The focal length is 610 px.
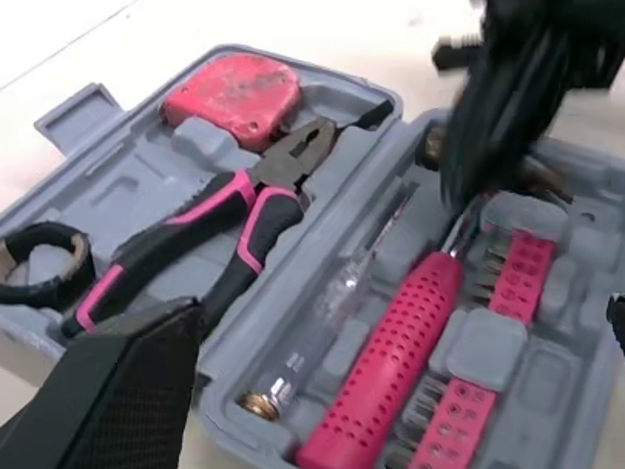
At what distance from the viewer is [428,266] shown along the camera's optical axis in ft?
0.775

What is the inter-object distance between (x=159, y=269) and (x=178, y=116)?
9.6 cm

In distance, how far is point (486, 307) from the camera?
0.745 ft

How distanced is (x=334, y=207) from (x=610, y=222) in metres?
0.124

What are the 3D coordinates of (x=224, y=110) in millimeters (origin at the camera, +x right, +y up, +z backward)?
(-43, 61, -311)

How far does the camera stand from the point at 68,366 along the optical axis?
0.071 meters

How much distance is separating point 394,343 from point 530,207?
90 mm

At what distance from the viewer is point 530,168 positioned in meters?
0.268

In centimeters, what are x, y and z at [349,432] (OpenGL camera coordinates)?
(1.2, -6.4, -19.1)

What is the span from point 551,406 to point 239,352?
111 mm

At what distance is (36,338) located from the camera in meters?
0.219

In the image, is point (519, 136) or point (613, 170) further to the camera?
point (613, 170)

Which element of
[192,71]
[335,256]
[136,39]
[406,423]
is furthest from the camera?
[136,39]

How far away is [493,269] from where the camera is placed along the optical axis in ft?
0.778

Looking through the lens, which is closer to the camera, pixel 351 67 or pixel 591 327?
pixel 591 327

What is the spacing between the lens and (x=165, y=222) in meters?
0.257

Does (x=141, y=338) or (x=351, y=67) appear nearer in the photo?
(x=141, y=338)

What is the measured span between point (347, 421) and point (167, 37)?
302 millimetres

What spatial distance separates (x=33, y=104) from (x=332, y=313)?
0.776ft

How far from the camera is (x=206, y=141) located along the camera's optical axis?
0.298 m

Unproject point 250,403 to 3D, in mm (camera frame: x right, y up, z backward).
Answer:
(-21, -57, -204)

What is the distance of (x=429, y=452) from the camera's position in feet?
0.611

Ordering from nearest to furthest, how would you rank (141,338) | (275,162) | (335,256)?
(141,338) < (335,256) < (275,162)
